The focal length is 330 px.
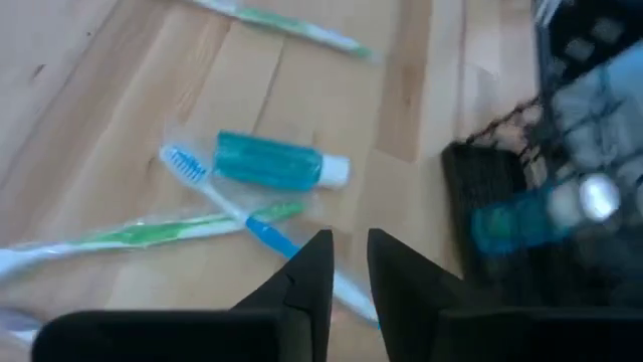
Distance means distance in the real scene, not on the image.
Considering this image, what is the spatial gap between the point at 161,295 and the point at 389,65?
0.259 meters

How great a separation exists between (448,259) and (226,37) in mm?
247

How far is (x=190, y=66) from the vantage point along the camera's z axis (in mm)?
239

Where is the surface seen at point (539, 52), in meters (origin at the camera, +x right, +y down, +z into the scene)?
(0.256, -0.156, 0.383)

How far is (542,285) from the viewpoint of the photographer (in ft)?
0.817

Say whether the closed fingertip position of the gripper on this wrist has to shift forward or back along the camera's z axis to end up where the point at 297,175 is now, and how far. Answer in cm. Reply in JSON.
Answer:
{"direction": "forward", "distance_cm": 10.7}

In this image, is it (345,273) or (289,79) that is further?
(289,79)

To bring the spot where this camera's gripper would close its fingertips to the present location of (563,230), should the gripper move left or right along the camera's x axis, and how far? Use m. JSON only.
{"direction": "right", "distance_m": 0.132}

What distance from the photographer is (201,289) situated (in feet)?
0.637

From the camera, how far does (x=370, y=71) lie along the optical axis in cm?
29.1

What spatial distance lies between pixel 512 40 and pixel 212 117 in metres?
0.353

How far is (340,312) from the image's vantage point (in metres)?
0.215

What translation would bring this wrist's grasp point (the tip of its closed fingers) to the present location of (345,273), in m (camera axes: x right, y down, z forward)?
(0.005, 0.042, 0.115)

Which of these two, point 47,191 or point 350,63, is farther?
point 350,63

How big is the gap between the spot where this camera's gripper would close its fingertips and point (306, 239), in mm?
118

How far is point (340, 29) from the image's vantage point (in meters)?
0.297

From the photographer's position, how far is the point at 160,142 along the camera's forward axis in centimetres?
21.5

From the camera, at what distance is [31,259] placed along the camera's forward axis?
0.536 ft

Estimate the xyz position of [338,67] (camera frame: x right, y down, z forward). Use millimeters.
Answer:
(12, -101, 281)

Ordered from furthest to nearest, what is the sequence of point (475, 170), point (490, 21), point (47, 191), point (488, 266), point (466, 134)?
1. point (490, 21)
2. point (466, 134)
3. point (475, 170)
4. point (488, 266)
5. point (47, 191)

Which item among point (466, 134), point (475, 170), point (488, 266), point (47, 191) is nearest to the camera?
point (47, 191)

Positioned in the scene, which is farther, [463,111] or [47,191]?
[463,111]

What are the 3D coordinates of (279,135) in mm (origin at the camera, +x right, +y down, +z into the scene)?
(-33, -37, 243)

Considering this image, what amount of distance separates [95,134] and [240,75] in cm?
10.6

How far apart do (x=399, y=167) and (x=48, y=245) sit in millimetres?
233

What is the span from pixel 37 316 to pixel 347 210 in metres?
0.187

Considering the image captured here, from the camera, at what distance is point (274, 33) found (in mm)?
272
